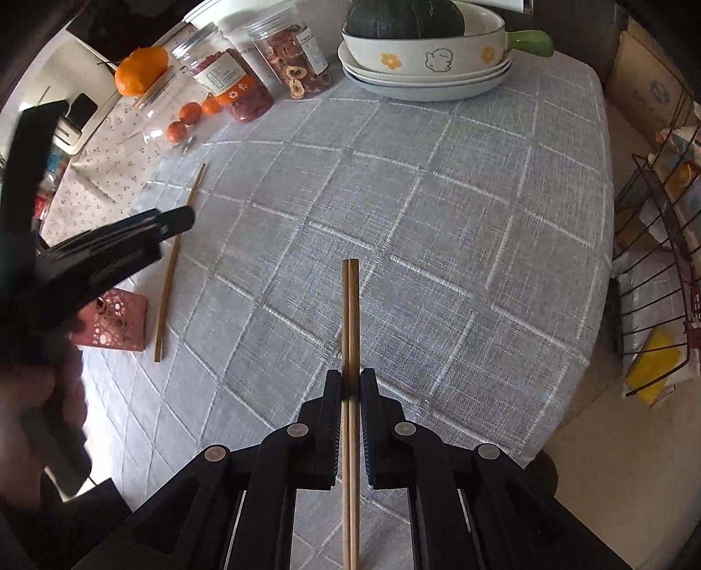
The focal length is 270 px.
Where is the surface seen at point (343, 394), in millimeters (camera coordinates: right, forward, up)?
(-4, 115, -38)

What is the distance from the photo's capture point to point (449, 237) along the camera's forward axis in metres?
0.161

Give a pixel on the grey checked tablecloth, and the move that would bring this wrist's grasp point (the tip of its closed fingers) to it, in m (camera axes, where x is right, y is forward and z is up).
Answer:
[438, 219], offset (0.056, 0.036, 0.095)

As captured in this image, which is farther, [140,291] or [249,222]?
[140,291]

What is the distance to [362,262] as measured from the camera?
0.177 m

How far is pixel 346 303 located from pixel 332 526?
0.161 metres

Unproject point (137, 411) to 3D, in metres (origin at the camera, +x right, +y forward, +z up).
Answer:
(-0.262, 0.234, -0.125)

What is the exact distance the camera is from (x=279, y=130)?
0.763 feet

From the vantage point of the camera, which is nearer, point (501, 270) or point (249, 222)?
point (501, 270)

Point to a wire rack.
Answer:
[657,263]

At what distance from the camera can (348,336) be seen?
122 mm

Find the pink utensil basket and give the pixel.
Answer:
(116, 322)

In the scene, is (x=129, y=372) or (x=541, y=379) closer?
(x=541, y=379)

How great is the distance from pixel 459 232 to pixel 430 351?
0.078 m

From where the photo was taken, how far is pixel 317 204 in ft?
0.647

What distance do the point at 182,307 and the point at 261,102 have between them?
250mm

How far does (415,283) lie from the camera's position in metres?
0.163

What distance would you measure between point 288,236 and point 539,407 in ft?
0.696

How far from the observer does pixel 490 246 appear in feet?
0.496

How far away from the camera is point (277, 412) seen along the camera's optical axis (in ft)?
0.579
